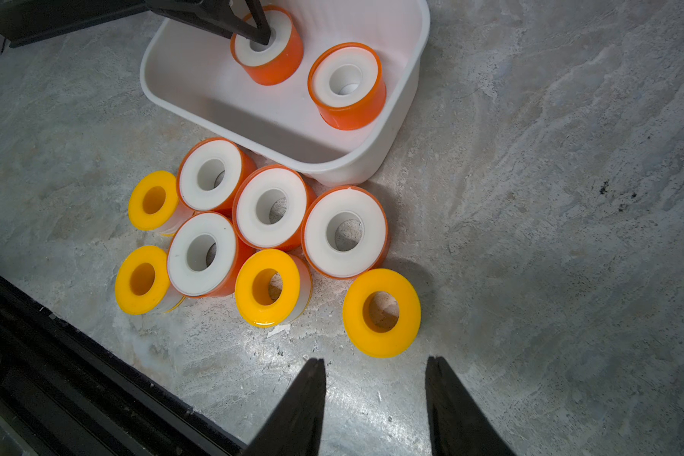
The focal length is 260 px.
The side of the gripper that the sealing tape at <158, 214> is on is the left.
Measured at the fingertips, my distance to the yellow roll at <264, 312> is 5.3 inches.
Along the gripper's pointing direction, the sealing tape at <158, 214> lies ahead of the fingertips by 6.2 inches.
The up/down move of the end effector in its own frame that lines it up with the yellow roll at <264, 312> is 2.3 inches down.
